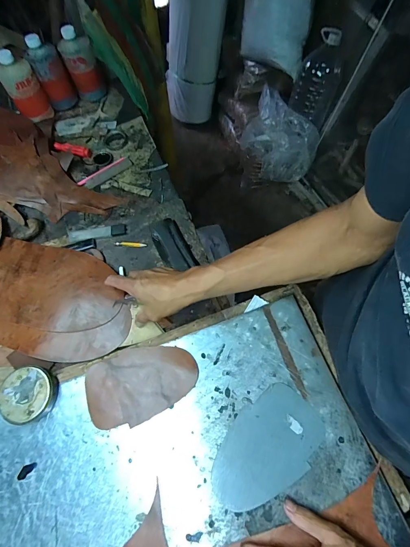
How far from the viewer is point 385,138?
0.856ft

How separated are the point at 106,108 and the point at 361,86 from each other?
117.6cm

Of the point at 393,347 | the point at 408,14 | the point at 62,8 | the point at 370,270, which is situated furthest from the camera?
the point at 408,14

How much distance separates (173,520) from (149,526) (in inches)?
1.21

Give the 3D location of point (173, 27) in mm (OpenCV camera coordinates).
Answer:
(-161, -1241, 1520)

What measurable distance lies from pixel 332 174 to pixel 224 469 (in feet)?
5.12

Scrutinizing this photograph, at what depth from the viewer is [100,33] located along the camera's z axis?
63.9 cm

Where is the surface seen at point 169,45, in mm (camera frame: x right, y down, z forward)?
(-186, -1203, 1588)

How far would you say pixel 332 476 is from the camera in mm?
383

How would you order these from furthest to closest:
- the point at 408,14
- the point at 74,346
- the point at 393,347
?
the point at 408,14 → the point at 74,346 → the point at 393,347

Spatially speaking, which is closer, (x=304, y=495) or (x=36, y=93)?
(x=304, y=495)

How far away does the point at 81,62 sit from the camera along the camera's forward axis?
70.0 cm

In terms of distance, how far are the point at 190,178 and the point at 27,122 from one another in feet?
3.48

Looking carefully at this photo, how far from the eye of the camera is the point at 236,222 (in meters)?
1.60

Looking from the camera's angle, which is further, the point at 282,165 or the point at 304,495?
the point at 282,165

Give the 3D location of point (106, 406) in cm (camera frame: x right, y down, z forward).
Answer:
(-14.4, 19.4, 43.9)

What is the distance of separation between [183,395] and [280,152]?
1.32 metres

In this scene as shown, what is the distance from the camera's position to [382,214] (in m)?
0.28

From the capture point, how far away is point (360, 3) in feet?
4.21

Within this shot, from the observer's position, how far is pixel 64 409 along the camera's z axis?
0.44 metres

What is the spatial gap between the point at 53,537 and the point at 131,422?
15.7 centimetres

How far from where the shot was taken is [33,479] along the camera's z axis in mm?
410

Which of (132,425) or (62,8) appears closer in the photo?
(132,425)
